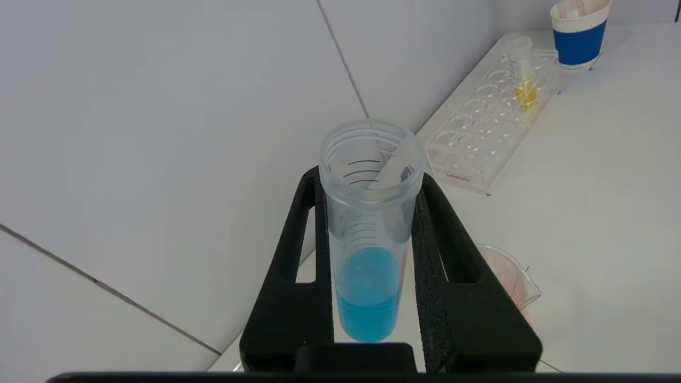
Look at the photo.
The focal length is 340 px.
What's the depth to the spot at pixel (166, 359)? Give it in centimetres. 42.9
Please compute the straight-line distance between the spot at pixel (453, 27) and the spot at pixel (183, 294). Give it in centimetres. 61.4
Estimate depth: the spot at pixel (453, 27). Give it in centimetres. 61.8
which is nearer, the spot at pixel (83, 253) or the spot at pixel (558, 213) spot at pixel (83, 253)
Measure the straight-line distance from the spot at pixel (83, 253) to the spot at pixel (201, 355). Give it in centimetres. 21.7
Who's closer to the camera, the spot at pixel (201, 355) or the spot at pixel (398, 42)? spot at pixel (201, 355)
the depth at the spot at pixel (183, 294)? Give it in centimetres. 41.9
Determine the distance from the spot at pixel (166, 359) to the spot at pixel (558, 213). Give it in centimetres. 52.1
